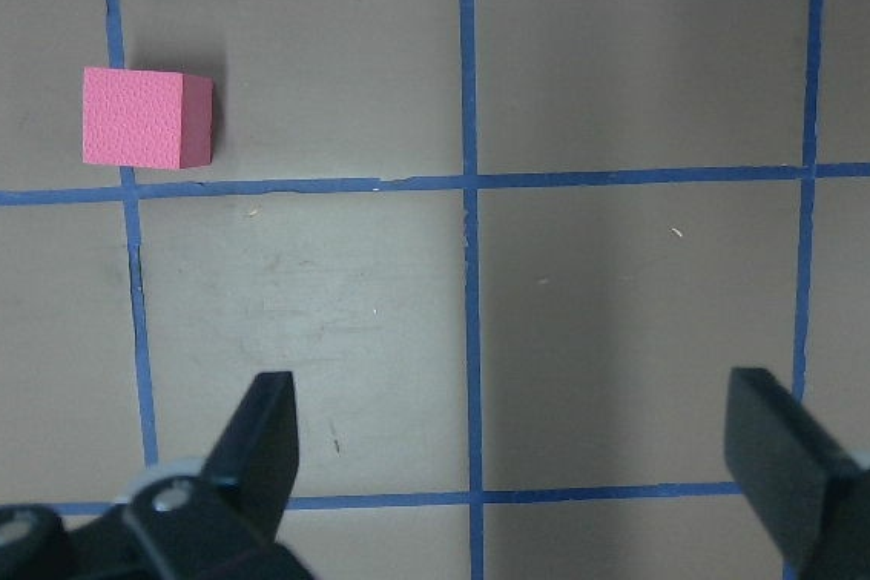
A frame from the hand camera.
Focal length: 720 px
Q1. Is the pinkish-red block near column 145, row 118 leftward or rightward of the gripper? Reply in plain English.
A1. The side of the gripper that the pinkish-red block near column 145, row 118 is on is the left.

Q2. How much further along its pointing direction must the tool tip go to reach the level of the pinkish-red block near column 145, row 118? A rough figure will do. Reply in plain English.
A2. Looking down the gripper's axis, the fingertips are behind the pinkish-red block near column 145, row 118 by 0.29 m.

